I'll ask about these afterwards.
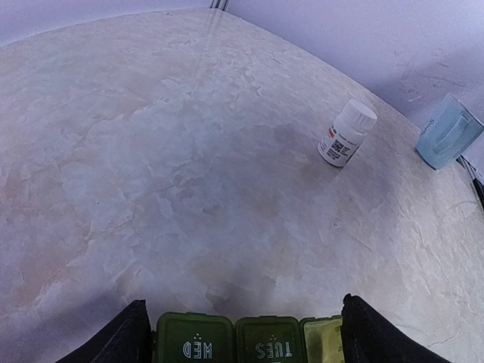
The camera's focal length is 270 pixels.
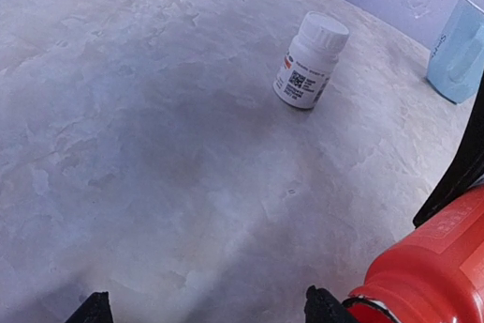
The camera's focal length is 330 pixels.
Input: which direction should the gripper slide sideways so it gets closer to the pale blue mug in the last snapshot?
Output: right
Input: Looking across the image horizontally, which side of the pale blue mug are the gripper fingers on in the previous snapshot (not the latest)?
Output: left
